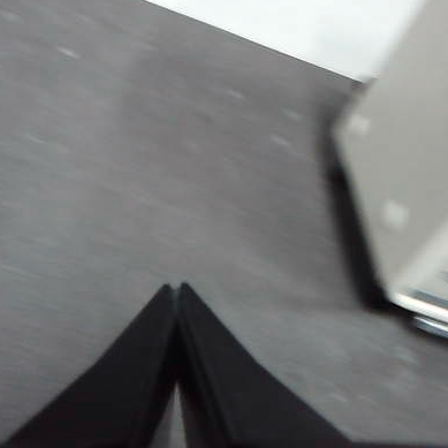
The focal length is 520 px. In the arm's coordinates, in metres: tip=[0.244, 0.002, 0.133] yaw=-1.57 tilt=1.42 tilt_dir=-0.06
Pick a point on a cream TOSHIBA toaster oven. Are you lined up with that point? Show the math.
Cream TOSHIBA toaster oven: at (435, 142)
Going straight down, the gripper lands: below the image
Offset right in the image: about 0.157 m
Offset up in the image: about 0.180 m
Image right, in the arm's axes = (cos(yaw), sin(yaw)) = (cos(-1.57), sin(-1.57)) = (0.001, -1.000)
Image up, in the arm's axes = (-sin(yaw), cos(yaw)) = (1.000, 0.001)
Move = offset right * image right + offset up * image up = 0.157 * (0.001, -1.000) + 0.180 * (1.000, 0.001) = (0.180, -0.157) m
Target = tip + move = (0.244, 0.002) + (0.180, -0.157) = (0.424, -0.155) m
Distance to move = sqrt(0.180^2 + (-0.157)^2) = 0.239 m
Lined up (within 0.02 m)? 0.239 >= 0.02, so no
